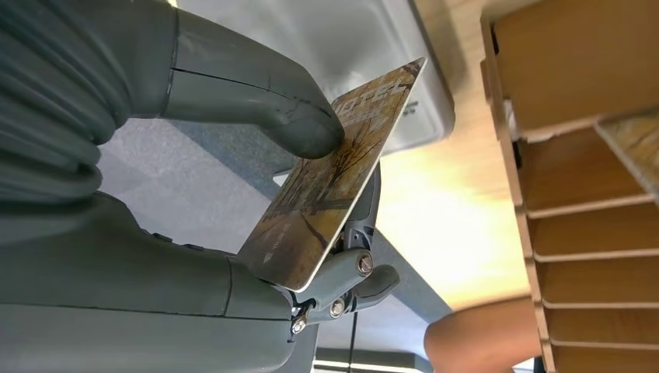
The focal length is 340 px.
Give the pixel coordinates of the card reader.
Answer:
(365, 47)

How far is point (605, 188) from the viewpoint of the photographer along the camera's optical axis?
11.7cm

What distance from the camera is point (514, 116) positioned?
12.5cm

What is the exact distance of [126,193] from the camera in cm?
216.2

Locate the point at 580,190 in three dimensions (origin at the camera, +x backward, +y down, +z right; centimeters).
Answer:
(-12.1, 0.0, 9.2)

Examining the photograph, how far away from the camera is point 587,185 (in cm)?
12.2

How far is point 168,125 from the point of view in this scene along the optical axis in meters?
1.553

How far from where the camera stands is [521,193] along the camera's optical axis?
0.126 metres

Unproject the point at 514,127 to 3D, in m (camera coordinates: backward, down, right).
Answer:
(-0.123, -0.024, 0.069)

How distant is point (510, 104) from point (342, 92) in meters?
0.073

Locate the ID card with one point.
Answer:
(336, 177)

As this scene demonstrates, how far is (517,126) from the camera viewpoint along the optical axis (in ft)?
0.393

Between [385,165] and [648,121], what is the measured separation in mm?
156

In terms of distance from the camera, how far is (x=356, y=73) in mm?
153
